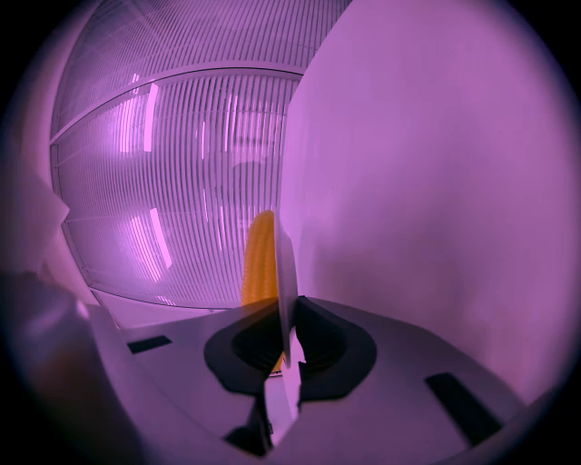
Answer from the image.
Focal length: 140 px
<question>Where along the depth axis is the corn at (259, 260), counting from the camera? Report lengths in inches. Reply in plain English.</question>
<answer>It's roughly 4.6 inches from the lens.</answer>
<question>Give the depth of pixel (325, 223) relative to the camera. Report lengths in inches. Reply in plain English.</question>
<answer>Maybe 6.4 inches.</answer>
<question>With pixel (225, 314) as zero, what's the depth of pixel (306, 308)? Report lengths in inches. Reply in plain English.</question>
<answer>Pixel (306, 308) is 0.9 inches farther back.</answer>
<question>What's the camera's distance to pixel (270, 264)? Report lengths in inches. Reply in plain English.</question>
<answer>Somewhere near 4.5 inches.</answer>
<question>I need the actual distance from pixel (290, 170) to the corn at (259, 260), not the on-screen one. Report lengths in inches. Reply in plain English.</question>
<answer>About 11.4 inches, straight-line.</answer>
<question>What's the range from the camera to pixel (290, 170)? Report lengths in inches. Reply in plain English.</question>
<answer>Somewhere near 13.3 inches.</answer>
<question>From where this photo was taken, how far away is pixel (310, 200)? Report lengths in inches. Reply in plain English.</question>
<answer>Approximately 8.3 inches.</answer>
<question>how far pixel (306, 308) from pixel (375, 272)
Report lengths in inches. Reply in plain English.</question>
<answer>Looks like 2.1 inches.</answer>
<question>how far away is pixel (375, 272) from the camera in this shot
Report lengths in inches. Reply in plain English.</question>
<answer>That's 3.3 inches.</answer>
